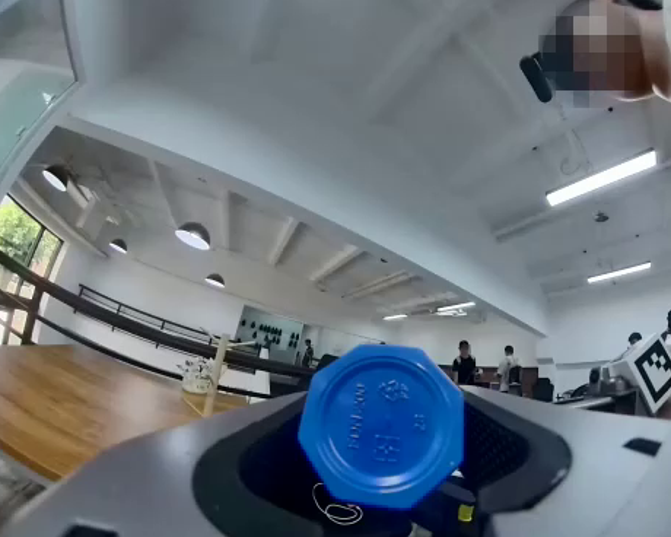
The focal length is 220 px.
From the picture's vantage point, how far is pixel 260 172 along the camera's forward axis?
1738 millimetres

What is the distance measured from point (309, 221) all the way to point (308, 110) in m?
1.329

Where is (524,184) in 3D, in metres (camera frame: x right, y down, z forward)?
(2.547, -1.217, 2.249)

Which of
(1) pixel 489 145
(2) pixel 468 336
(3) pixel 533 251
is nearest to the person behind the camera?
(1) pixel 489 145

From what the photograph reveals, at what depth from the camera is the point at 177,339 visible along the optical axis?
1240 millimetres

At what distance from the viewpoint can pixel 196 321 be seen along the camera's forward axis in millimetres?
6209

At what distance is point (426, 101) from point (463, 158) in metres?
0.895

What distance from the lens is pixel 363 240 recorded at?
6.635 ft

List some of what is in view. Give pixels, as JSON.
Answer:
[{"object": "blue cup", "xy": [382, 426]}]

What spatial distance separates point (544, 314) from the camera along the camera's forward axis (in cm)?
357.0

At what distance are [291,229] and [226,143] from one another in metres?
3.354

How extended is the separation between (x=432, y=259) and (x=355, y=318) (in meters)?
5.819

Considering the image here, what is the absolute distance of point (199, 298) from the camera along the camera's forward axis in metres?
6.390

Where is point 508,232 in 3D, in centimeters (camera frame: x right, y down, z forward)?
(281.9, -62.9, 291.9)

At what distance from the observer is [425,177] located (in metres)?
2.670

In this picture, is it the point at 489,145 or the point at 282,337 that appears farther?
the point at 282,337

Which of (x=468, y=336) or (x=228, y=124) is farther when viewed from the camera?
(x=468, y=336)

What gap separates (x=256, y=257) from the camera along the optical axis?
23.096 feet
